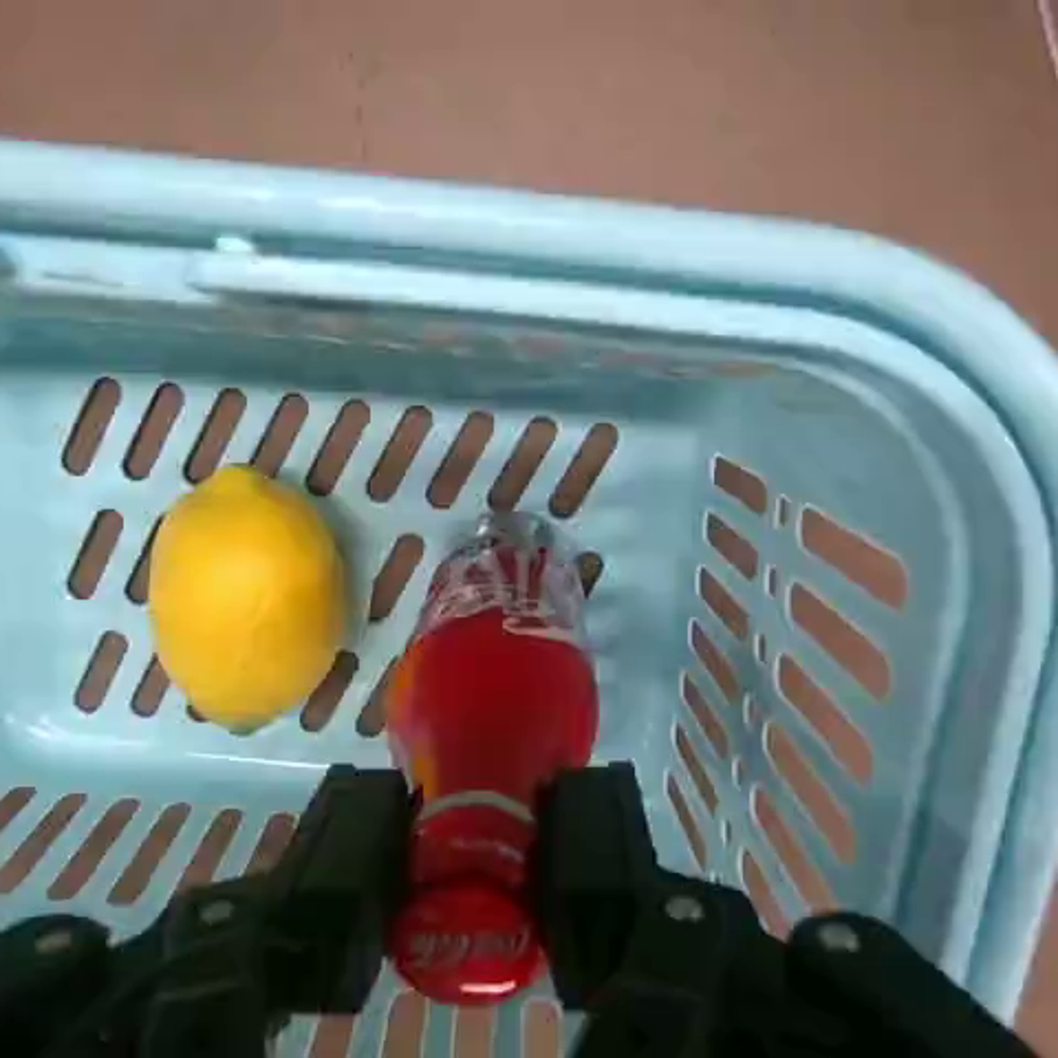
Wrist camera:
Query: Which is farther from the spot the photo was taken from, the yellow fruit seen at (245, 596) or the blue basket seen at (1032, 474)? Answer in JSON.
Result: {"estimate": "yellow fruit"}
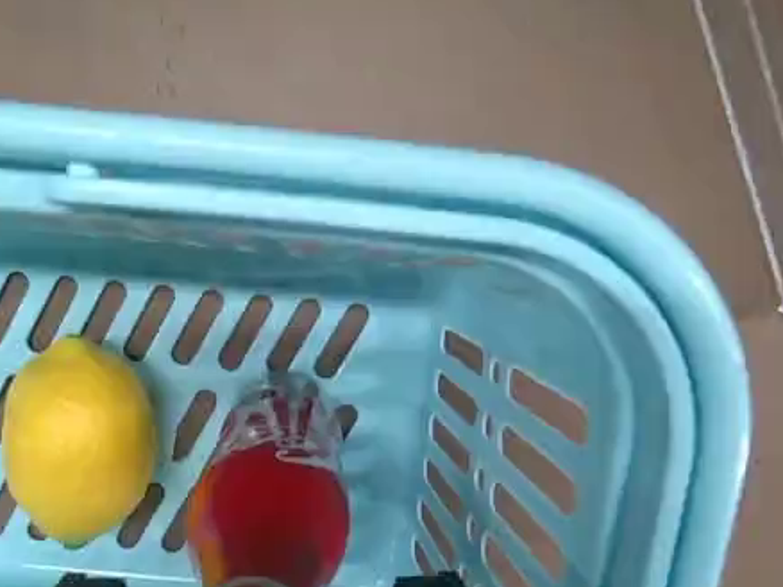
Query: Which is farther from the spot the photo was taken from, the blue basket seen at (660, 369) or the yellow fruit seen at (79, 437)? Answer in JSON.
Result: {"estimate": "yellow fruit"}
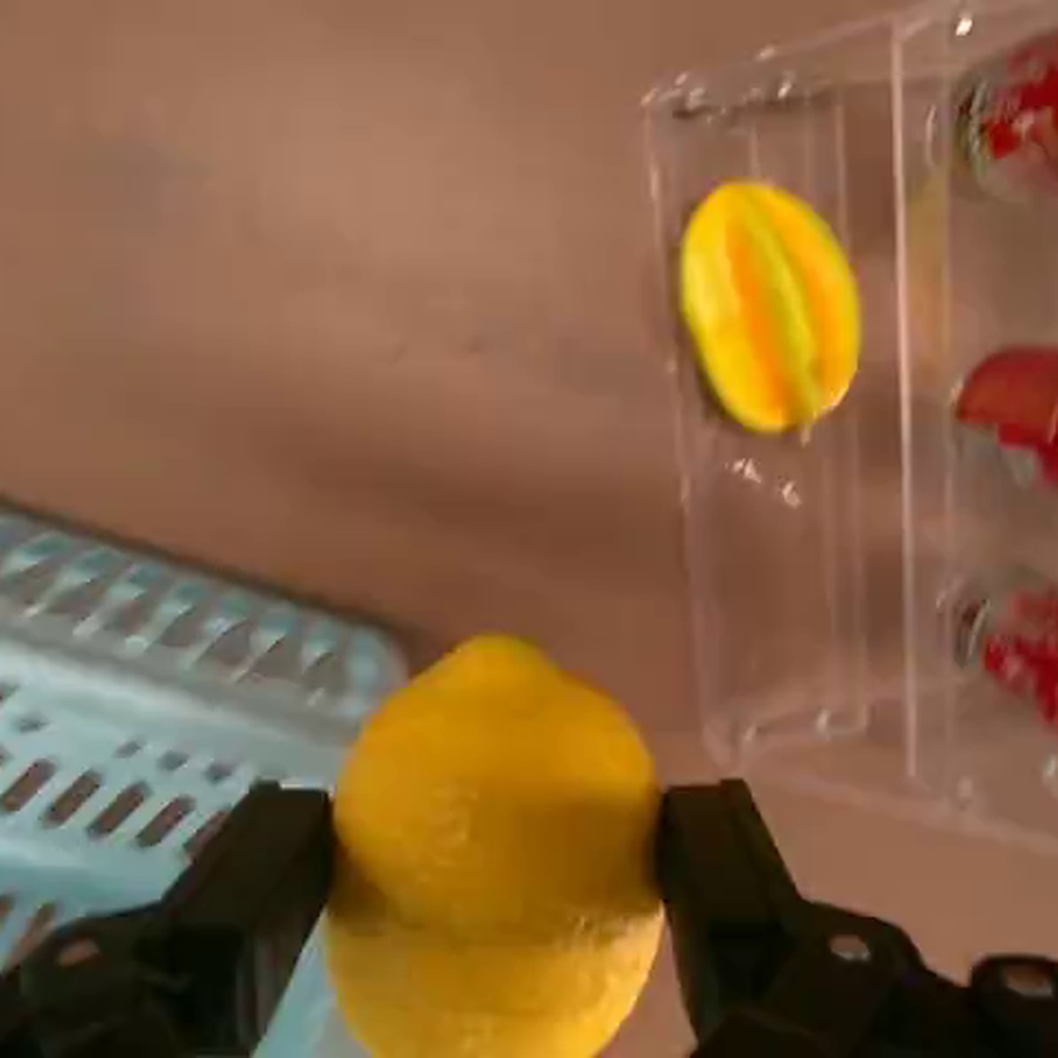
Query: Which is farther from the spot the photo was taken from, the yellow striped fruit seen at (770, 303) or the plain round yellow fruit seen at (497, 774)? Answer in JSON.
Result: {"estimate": "yellow striped fruit"}
